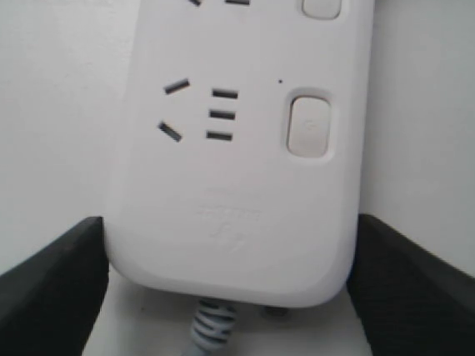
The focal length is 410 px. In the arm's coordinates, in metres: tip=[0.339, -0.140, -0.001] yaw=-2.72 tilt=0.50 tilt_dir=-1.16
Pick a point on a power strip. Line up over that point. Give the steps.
Power strip: at (236, 188)
Going straight down, the gripper lands at: (230, 261)
Offset right in the image ~ 0.000 m
Offset up in the image ~ 0.021 m
Image right, in the arm's axes = (cos(yaw), sin(yaw)) = (cos(-2.72), sin(-2.72)) = (-0.912, -0.409)
Image up, in the arm's axes = (-sin(yaw), cos(yaw)) = (0.409, -0.912)
Move = offset right * image right + offset up * image up = 0.000 * (-0.912, -0.409) + 0.021 * (0.409, -0.912) = (0.009, -0.019) m
Target = tip + move = (0.339, -0.140) + (0.009, -0.019) = (0.348, -0.159) m
Distance to move = sqrt(0.009**2 + (-0.019)**2) = 0.021 m
Already lined up (within 0.02 m)? 0.021 >= 0.02, so no
